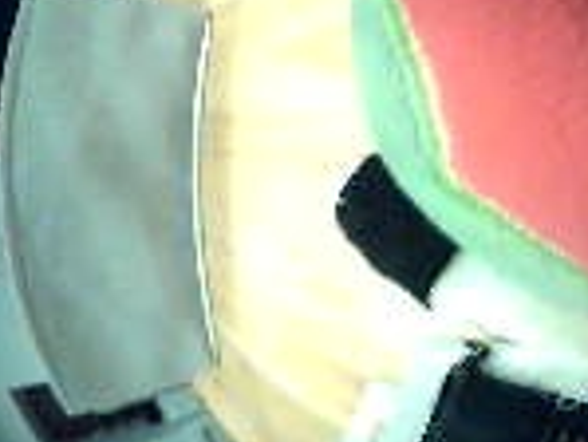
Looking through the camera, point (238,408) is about 303 mm away.
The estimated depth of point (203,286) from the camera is 275 mm.
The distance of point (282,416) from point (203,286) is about 126 mm.
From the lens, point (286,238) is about 155 mm away.
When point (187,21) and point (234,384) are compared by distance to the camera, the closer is point (187,21).
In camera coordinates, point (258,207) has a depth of 174 mm.
